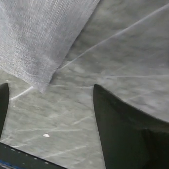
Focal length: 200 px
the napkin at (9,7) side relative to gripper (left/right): Left
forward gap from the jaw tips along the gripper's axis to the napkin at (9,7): 58 mm
